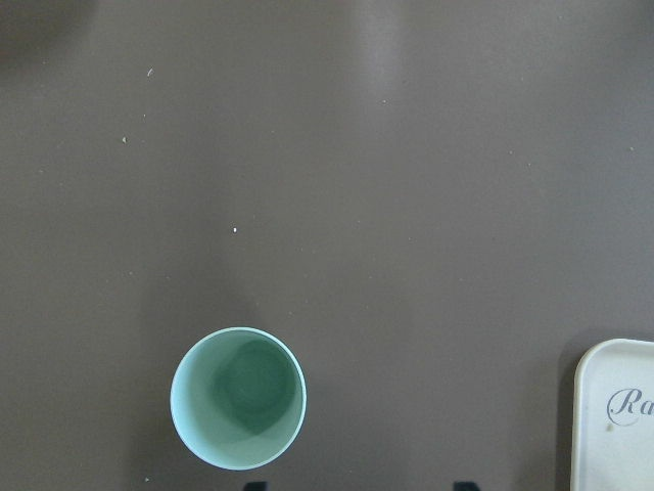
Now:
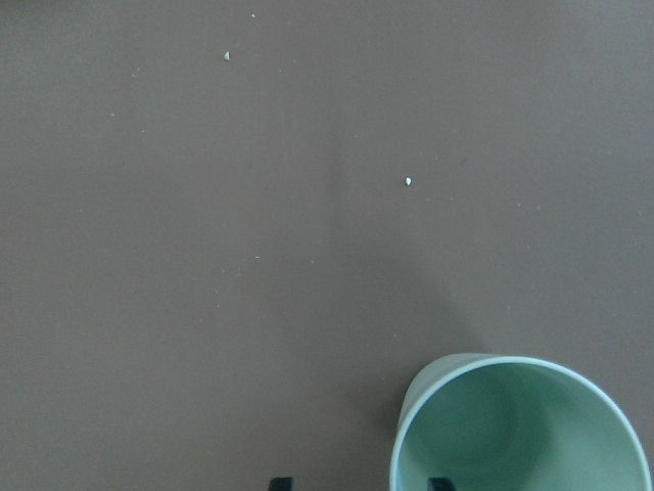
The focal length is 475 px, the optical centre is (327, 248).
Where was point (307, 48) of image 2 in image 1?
[177, 140]
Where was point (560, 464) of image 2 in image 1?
[295, 403]
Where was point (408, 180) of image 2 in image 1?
[235, 229]
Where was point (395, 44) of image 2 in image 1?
[234, 143]
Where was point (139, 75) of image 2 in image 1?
[62, 147]
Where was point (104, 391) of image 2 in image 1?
[15, 359]
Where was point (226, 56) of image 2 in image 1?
[123, 140]
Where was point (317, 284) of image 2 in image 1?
[169, 293]
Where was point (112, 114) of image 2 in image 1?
[41, 171]
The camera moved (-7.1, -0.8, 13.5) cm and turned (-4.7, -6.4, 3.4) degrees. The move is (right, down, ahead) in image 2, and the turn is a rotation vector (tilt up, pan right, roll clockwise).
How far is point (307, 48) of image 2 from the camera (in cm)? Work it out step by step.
In image 1: (177, 140)
Lens distortion: small
Without the rotation = (177, 140) rotated by (4.7, 6.4, -3.4) degrees = (224, 110)
Parallax in x = 224 − 307 = -83 px
Pixels from centre = 224 − 327 = -103 px
Depth = (focal length × move right − pixels from centre × move ahead) ÷ parallax = (475 × (-7.1) − (-103) × 13.5) ÷ (-83) = (-3372.5 − (-1390.5)) ÷ (-83) = -1982 ÷ (-83) = 23.9 cm
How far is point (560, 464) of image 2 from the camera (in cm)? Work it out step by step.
In image 1: (295, 403)
Lens distortion: small
Without the rotation = (295, 403) rotated by (4.7, 6.4, -3.4) degrees = (356, 361)
Parallax in x = 356 − 560 = -204 px
Pixels from centre = 356 − 327 = 29 px
Depth = (focal length × move right − pixels from centre × move ahead) ÷ parallax = (475 × (-7.1) − 29 × 13.5) ÷ (-204) = (-3372.5 − 391.5) ÷ (-204) = -3764 ÷ (-204) = 18.5 cm
